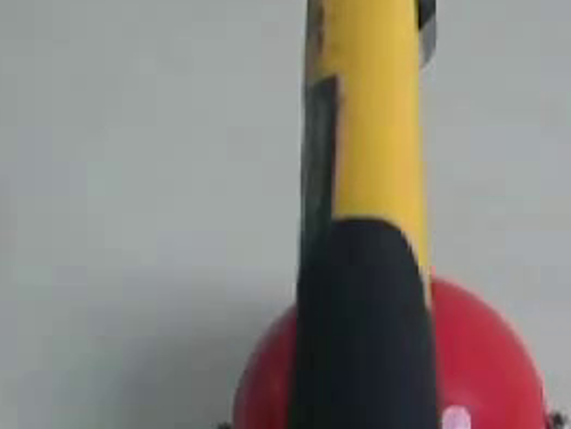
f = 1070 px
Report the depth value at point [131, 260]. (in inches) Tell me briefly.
Point [131, 260] has a depth from the camera of 16.5 inches.
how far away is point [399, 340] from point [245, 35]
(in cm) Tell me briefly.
From point [245, 35] to point [399, 340] it is 40.5 centimeters.
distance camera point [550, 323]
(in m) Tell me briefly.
The camera is separated from point [550, 323] by 0.383 meters.
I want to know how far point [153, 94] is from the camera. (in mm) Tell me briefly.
From the viewpoint of this photo, point [153, 94] is 484 millimeters away.
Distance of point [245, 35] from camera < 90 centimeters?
yes
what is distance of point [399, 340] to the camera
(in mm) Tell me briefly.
Point [399, 340] lies at roughly 113 millimeters from the camera.
